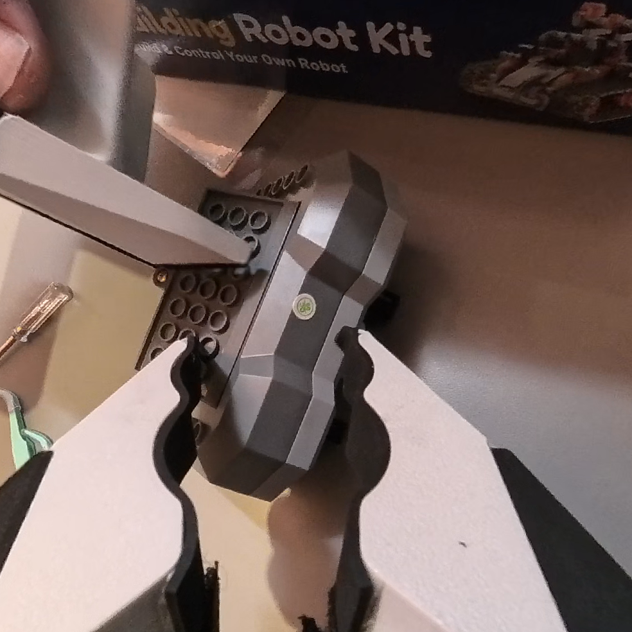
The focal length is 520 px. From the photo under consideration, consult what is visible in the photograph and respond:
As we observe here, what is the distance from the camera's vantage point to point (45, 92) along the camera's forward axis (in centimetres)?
12.5

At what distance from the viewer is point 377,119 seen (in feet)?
0.73

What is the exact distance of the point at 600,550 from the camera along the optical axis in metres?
0.07

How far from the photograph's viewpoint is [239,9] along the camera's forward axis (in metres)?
0.20

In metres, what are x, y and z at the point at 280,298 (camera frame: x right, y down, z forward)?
(-0.010, -0.004, 0.143)

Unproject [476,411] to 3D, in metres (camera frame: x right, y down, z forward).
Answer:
(0.052, 0.033, 0.173)

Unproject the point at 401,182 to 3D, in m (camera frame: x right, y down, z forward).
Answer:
(0.031, -0.048, 0.209)

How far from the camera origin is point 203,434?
14.1cm

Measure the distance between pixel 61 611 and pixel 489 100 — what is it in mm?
197

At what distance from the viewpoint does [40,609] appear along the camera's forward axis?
5.8 cm

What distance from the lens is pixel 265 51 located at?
21.5cm

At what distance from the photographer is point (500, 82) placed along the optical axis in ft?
0.61

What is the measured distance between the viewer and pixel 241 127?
9.47 inches
